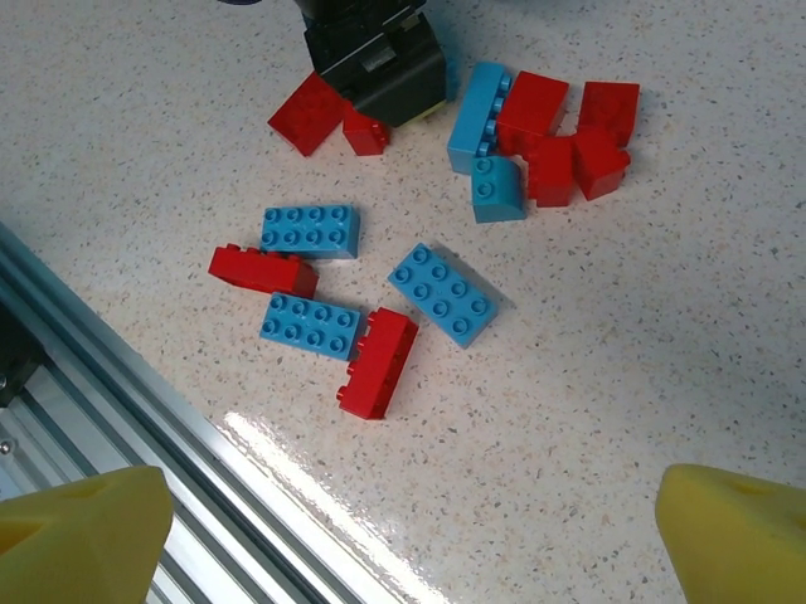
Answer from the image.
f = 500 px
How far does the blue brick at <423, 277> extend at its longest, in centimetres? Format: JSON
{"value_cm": 6.4}
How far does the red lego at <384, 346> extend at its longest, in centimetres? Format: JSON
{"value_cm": 6.2}
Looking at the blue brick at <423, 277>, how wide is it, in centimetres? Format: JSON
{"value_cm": 3.0}
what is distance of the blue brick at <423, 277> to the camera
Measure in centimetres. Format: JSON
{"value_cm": 30.2}
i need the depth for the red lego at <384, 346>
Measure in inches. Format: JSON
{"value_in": 11.2}
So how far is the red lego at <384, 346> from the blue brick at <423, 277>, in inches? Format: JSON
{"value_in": 2.0}
